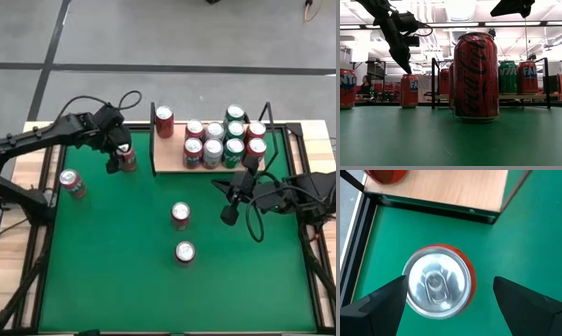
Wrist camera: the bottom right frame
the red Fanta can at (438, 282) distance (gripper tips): 0.4 in
